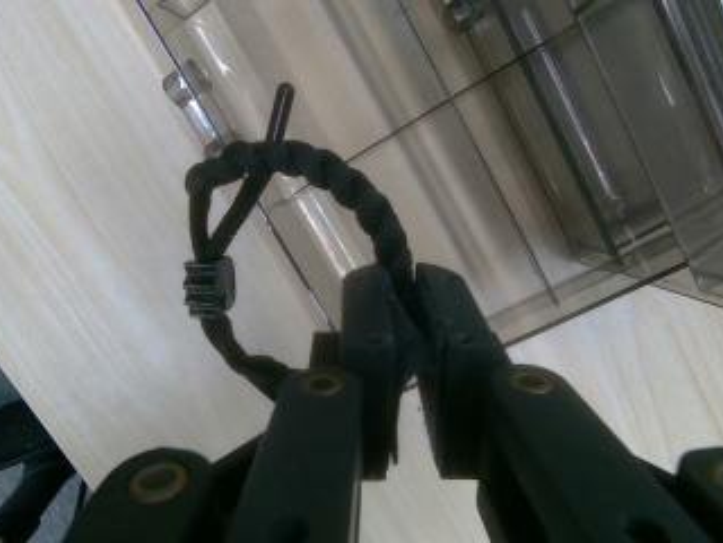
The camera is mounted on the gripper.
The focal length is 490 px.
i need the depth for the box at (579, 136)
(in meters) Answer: 0.191 meters
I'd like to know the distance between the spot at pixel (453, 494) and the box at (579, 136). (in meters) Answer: 0.159 meters
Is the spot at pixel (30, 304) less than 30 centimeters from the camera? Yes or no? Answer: Yes
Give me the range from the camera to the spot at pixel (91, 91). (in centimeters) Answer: 19.0 centimeters
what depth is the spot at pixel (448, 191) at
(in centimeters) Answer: 19.5 centimeters
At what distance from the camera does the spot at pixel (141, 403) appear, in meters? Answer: 0.208 meters
